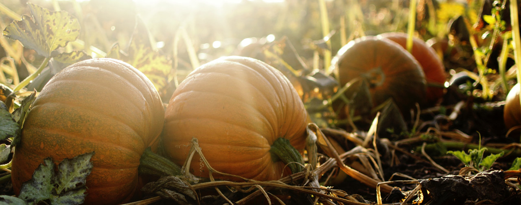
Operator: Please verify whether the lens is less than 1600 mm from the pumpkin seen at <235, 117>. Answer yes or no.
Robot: yes
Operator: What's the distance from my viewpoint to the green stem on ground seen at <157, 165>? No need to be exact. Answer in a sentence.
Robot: The distance between the camera and the green stem on ground seen at <157, 165> comes out to 739 mm.
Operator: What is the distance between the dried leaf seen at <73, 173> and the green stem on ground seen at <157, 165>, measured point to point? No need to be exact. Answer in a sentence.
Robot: Taking depth into account, the dried leaf seen at <73, 173> and the green stem on ground seen at <157, 165> are 156 mm apart.
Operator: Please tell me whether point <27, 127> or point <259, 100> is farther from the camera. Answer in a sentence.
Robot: Of point <27, 127> and point <259, 100>, the one farther from the camera is point <259, 100>.
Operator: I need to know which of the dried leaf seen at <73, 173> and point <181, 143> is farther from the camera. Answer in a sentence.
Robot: Comparing point <181, 143> and the dried leaf seen at <73, 173>, the more distant object is point <181, 143>.
